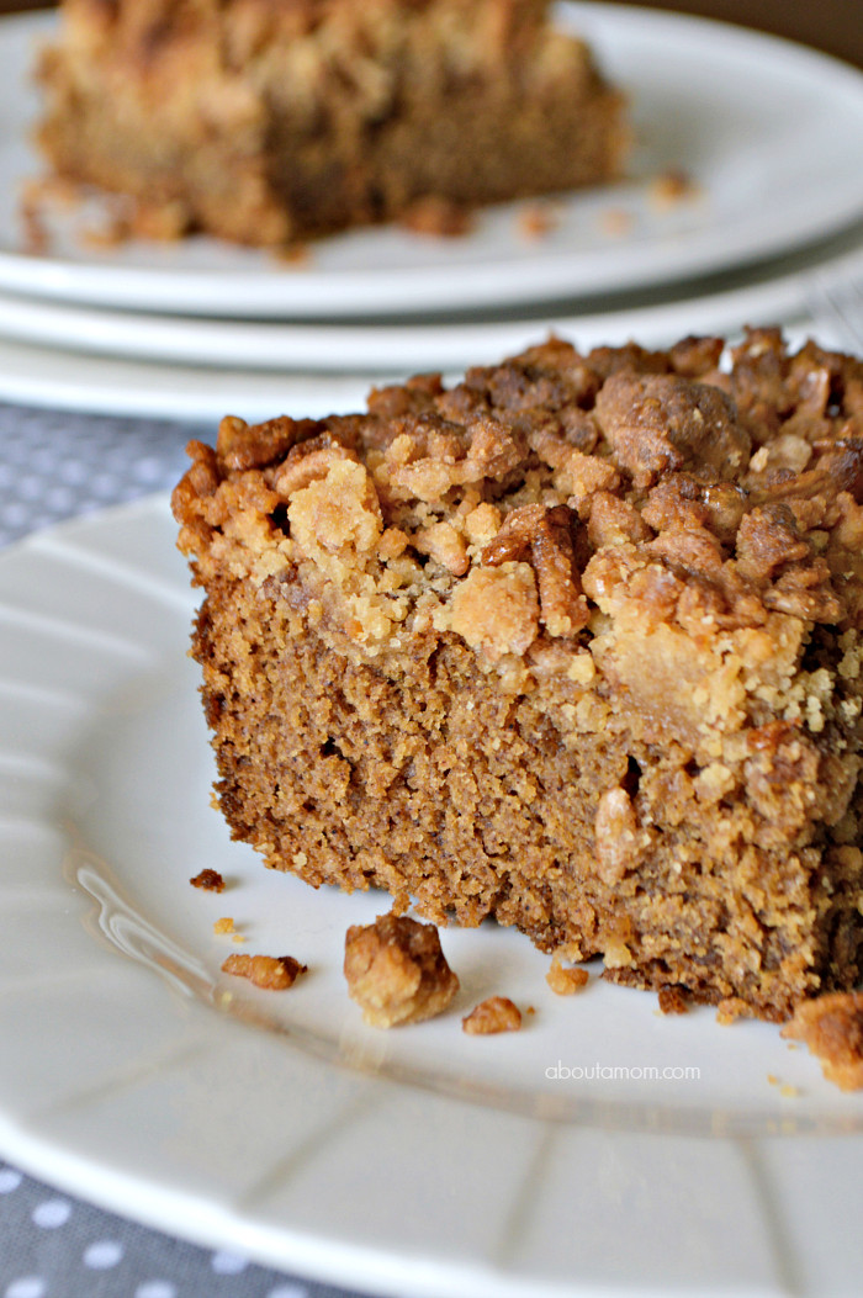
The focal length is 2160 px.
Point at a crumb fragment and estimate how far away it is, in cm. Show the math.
Location: (397, 971)
Edge pixels: (359, 925), (434, 1015)
Apparent size = √((434 - 359)² + (1015 - 925)²) = 117 px
Actual size ≈ 1.3 cm
Depth = focal length × actual size / apparent size = 2160 × 1.3 / 117 = 24.0 cm
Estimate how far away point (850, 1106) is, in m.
0.223
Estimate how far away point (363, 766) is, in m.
0.261
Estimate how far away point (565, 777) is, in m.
0.245
